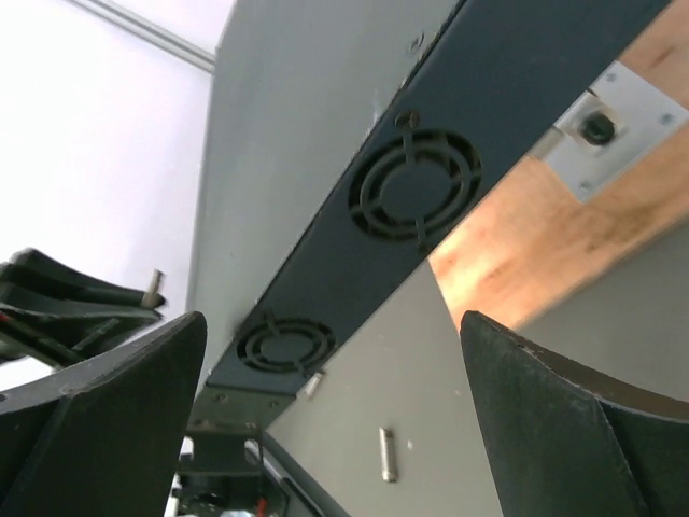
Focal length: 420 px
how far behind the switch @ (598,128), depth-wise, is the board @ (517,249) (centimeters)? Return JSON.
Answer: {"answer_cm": 8.3}
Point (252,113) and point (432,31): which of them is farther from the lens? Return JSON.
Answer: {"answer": "point (252,113)"}
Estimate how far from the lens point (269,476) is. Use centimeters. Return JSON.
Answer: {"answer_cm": 69.4}
